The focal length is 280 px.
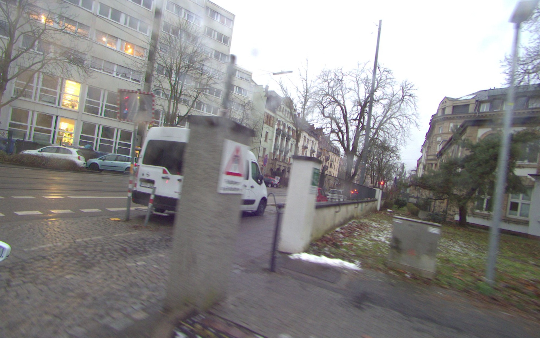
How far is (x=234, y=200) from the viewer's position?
2.97 m

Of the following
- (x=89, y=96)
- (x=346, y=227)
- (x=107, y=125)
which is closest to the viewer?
(x=346, y=227)

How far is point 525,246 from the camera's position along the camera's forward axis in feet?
37.4

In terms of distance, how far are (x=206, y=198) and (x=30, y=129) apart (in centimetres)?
3336

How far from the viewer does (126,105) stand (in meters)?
35.5

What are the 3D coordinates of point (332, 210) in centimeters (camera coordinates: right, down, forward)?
(167, 89, 763)

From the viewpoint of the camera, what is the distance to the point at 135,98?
105ft

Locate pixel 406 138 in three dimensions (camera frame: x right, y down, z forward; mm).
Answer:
(15712, -4262, 32293)

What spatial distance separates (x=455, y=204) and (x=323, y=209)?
42.0 feet

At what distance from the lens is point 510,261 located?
772 cm

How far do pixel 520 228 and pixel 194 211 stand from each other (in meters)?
20.5

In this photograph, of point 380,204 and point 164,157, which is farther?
point 380,204

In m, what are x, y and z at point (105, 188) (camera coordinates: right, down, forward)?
(-7.36, 0.51, 12.31)

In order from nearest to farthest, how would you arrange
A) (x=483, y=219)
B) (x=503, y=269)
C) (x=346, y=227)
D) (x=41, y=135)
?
(x=503, y=269) < (x=346, y=227) < (x=483, y=219) < (x=41, y=135)

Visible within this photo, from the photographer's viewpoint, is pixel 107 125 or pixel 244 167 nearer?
pixel 244 167

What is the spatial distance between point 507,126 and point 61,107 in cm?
3494

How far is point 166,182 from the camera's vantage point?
727 centimetres

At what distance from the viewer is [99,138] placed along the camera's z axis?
3029cm

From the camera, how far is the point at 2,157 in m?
16.7

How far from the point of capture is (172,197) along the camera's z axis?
23.5 feet

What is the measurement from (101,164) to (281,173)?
38710 mm

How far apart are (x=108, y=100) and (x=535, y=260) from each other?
131ft
